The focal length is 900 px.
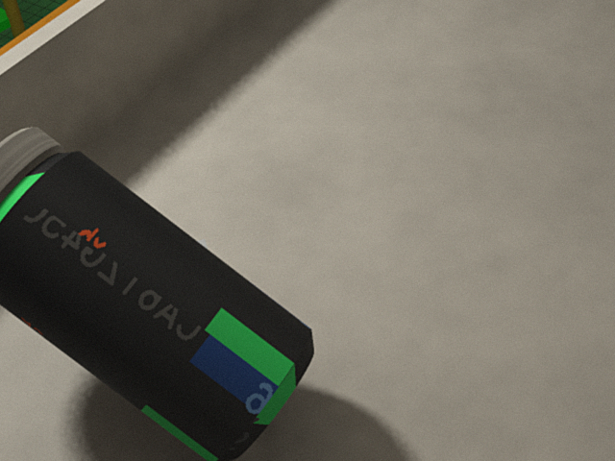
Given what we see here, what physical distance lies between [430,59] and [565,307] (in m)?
0.199

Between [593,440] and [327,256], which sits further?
[327,256]

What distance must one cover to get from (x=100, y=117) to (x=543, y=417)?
0.285m

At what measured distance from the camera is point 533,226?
1.465 feet

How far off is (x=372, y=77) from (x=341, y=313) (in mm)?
179

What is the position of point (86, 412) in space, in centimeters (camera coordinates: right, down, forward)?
(-9.3, 7.6, 38.0)

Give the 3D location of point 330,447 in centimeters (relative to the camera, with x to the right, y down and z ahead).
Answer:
(0.9, 8.8, 36.5)

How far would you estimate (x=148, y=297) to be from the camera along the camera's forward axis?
0.317 metres

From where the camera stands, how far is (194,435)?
327 millimetres

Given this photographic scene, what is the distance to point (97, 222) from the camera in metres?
0.321

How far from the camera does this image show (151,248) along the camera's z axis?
0.324 metres

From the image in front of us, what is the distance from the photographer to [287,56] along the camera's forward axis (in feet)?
1.810

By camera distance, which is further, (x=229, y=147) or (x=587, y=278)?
(x=229, y=147)

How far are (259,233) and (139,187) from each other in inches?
2.89

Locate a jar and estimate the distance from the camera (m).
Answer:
[125,293], 0.316 m

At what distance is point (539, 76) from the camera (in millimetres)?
531

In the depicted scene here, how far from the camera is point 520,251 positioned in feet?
1.428
